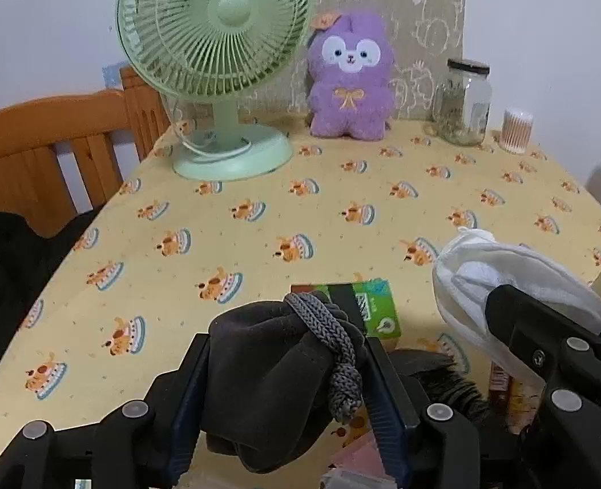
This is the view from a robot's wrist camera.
1. Range to the point at (224, 278) (mm)? Roughly is fine.
295
2. How far off is the point at (487, 47) from whoever took this picture (mm)? Roughly is fine.
528
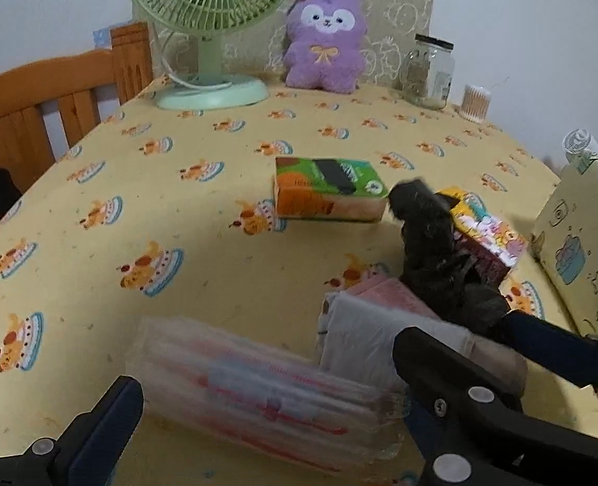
3. Range to the point at (431, 367) (mm)? Roughly is fine.
85
4. How far off is the point at (196, 419) from whoever took this picture (mm)? Roughly is fine.
98
